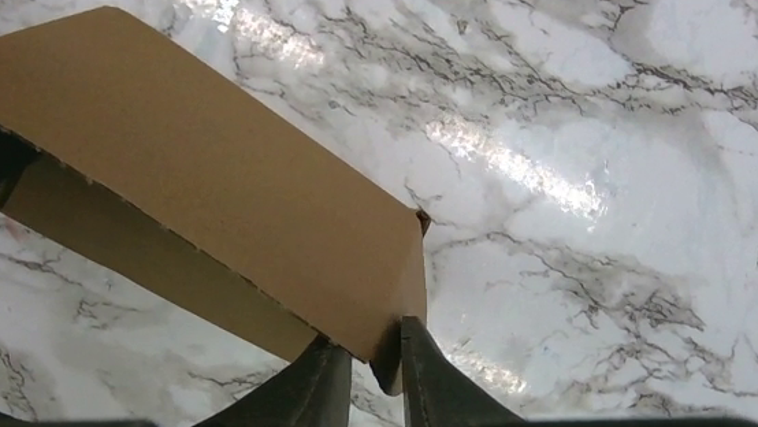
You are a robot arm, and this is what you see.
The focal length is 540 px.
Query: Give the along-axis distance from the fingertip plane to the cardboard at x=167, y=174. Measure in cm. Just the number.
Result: 1.3
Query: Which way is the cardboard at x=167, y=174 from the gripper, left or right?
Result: left
